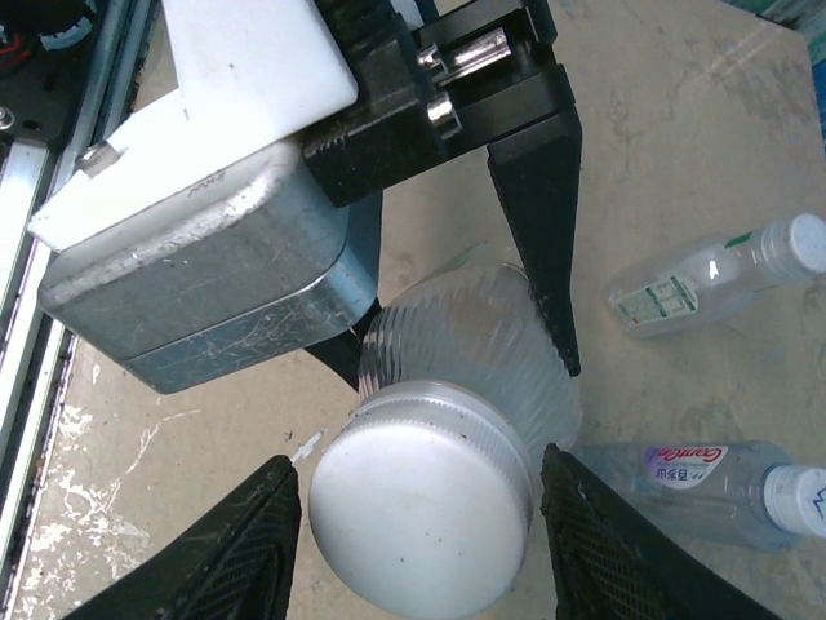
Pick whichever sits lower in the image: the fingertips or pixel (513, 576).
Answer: In the image, pixel (513, 576) appears lower than the fingertips.
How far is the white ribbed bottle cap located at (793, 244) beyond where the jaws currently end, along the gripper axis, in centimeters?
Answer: Around 21.6 centimeters to go.
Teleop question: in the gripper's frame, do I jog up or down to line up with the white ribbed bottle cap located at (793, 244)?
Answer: Shift down.
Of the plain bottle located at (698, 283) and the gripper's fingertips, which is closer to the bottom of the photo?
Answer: The gripper's fingertips are closer to the bottom edge than the plain bottle located at (698, 283).
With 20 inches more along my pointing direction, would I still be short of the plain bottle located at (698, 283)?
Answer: no
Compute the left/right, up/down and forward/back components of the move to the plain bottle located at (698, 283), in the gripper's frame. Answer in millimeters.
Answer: Move the gripper 198 millimeters to the right, 78 millimeters down and 257 millimeters forward.
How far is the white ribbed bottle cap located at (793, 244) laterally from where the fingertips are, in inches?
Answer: Estimate: 8.8 inches to the right.
